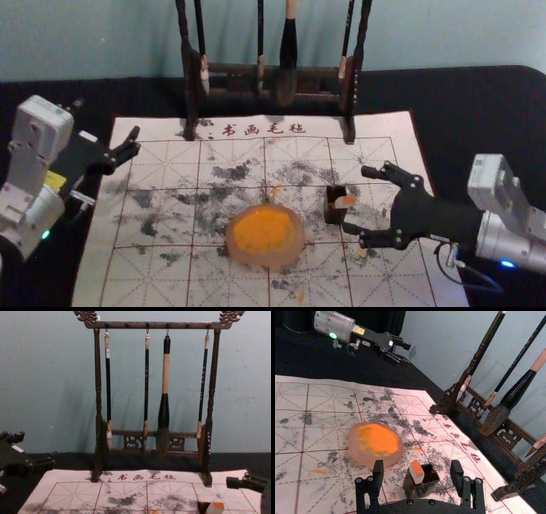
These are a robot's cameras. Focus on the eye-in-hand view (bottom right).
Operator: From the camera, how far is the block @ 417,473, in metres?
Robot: 0.181 m.
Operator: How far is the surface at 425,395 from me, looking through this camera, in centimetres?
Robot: 55.0 cm.
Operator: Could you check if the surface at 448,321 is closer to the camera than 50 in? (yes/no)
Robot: Yes.
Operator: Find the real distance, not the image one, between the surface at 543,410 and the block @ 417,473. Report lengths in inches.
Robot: 14.4 in.
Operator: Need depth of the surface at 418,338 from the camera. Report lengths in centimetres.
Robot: 81.4 cm.
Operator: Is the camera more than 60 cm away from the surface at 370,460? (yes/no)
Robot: No.
